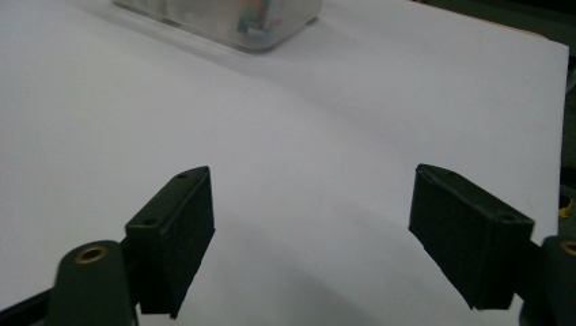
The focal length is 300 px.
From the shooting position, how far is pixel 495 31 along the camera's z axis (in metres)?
0.352

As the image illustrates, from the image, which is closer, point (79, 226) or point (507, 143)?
point (79, 226)

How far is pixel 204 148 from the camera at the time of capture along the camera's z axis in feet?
0.604

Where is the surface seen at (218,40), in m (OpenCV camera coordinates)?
(-0.065, -0.116, 0.277)

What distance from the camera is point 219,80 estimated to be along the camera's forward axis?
237 mm

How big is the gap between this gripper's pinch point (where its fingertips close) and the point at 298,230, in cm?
4.6

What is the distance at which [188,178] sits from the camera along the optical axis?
0.088m

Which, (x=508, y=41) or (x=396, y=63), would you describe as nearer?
(x=396, y=63)

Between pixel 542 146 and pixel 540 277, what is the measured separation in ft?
0.663

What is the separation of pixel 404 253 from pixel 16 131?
238 mm

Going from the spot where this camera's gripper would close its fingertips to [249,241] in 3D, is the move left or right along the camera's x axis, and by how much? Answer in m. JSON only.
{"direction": "left", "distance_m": 0.027}

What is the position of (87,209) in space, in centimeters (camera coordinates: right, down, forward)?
(-10.1, 2.4, 14.9)

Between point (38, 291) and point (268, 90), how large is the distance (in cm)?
18.0

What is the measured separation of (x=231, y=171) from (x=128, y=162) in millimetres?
61

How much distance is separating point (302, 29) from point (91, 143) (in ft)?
0.756

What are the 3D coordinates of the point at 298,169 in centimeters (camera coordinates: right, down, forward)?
(0.6, 0.4, 17.8)

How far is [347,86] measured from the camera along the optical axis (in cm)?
24.5

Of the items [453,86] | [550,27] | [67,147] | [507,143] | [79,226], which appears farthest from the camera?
[550,27]

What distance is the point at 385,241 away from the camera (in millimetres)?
148

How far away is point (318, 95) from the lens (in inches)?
9.14

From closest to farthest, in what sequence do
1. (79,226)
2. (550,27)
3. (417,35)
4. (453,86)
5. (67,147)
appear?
(79,226), (67,147), (453,86), (417,35), (550,27)

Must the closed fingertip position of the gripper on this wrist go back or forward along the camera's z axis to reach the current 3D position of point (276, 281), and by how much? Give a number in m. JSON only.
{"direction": "forward", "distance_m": 0.018}

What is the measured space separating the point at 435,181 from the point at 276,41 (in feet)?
0.761

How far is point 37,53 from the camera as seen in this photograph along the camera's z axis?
0.804ft

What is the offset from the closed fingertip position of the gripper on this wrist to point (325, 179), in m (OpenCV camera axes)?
(0.013, 0.004, 0.061)

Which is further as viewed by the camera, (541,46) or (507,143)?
(541,46)

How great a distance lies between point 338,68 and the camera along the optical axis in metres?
0.264
